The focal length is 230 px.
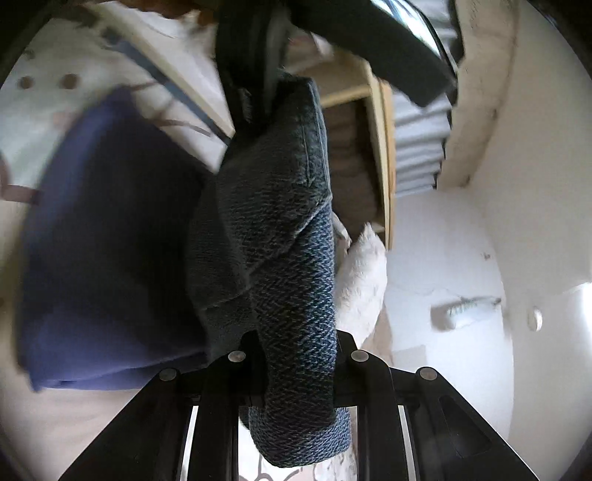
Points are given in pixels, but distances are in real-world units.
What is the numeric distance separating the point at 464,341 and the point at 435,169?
99.1cm

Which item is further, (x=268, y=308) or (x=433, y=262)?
(x=433, y=262)

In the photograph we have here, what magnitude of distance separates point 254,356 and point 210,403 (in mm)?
29

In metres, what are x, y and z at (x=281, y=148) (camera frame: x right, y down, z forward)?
(-0.007, -0.046, 0.092)

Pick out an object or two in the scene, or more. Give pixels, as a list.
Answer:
- folded purple garment (107, 255)

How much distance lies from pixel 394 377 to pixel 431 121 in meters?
1.070

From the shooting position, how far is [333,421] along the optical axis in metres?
0.065

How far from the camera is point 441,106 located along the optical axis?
25.73 inches

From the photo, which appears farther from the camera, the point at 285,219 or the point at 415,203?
the point at 415,203

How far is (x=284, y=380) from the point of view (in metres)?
0.070

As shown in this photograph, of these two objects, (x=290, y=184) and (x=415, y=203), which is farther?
(x=415, y=203)

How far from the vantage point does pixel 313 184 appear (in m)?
0.086

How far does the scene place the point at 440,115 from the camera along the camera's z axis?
0.707 meters

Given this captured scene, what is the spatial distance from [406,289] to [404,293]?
0.024 metres

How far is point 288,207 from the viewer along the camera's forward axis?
0.280 ft

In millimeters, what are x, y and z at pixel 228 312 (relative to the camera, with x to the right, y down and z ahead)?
(-43, 36, 133)

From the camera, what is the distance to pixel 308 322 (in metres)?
0.076

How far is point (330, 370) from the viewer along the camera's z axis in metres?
0.072
